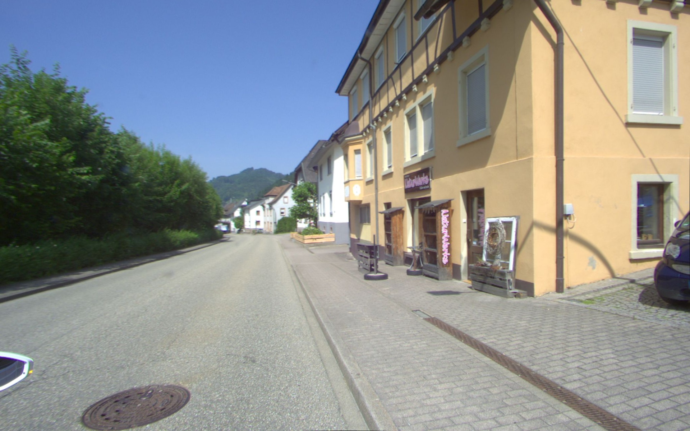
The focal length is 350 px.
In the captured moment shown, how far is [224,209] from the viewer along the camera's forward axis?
77443 millimetres

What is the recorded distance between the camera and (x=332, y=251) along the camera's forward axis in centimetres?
2231

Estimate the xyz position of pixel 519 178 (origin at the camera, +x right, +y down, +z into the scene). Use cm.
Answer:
(315, -76, 639)

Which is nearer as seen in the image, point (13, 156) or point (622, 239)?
point (622, 239)

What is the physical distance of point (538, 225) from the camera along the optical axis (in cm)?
603

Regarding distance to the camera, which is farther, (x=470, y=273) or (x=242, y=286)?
(x=242, y=286)

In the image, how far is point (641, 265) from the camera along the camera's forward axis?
652cm

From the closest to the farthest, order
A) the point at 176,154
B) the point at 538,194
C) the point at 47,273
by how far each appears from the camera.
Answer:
the point at 538,194, the point at 47,273, the point at 176,154

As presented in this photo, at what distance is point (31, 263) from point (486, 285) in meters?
13.9

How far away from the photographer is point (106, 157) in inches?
672

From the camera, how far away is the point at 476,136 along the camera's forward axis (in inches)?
303

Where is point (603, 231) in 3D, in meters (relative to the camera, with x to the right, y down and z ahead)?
(4.62, 0.16, 6.32)

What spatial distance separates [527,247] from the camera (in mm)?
6241

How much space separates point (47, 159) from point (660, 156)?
17672mm

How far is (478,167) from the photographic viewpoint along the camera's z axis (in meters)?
7.70

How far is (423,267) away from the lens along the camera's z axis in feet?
32.5

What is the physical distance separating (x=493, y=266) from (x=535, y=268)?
108 centimetres

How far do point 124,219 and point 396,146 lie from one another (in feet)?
67.8

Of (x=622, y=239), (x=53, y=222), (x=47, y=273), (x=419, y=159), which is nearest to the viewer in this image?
(x=622, y=239)

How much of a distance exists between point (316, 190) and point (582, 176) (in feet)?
114

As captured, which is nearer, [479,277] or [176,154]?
[479,277]

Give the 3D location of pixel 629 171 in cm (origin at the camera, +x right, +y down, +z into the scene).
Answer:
(516, -88, 641)

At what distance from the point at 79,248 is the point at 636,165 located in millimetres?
18382
